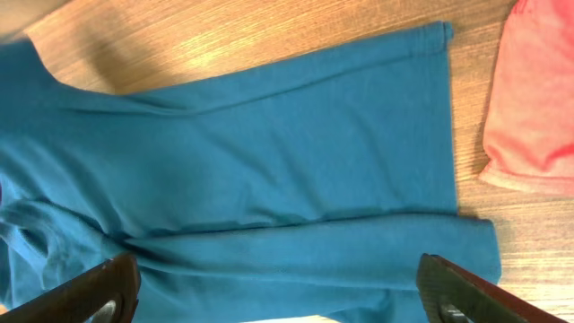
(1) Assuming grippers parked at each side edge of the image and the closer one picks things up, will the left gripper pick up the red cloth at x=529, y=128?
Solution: No.
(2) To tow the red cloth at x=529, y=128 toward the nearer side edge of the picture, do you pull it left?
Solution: No.
